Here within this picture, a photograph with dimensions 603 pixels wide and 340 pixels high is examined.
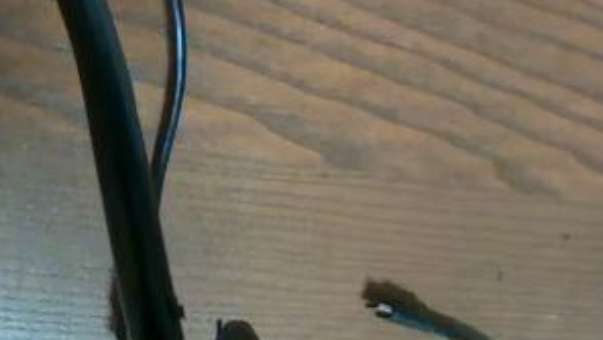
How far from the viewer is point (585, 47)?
0.975ft

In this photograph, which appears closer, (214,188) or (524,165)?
(214,188)

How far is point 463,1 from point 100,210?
0.518 ft

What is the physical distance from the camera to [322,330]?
0.839 feet

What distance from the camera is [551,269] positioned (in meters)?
0.308

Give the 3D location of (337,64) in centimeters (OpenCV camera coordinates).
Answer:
(1.2, -3.8, 24.0)

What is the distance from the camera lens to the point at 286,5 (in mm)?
226

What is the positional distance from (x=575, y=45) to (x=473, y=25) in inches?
2.17

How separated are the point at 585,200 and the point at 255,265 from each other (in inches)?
6.25

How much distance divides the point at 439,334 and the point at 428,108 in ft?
0.303

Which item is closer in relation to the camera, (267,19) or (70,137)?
(70,137)

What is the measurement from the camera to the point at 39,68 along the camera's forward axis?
0.189m

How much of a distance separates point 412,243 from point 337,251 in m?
0.034

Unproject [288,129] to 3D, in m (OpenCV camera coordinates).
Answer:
(-0.005, -0.014, 0.234)

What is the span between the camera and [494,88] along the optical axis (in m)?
0.277

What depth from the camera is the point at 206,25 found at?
0.213 m

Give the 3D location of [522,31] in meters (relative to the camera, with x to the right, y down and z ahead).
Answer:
(0.087, -0.056, 0.279)

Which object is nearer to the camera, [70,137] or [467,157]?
[70,137]

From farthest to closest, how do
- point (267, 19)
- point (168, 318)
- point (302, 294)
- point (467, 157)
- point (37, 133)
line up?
point (467, 157) > point (302, 294) > point (267, 19) > point (37, 133) > point (168, 318)

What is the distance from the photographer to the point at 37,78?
18.9cm

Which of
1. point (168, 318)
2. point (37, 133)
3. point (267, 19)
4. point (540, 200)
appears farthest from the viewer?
point (540, 200)

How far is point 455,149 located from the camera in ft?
0.892
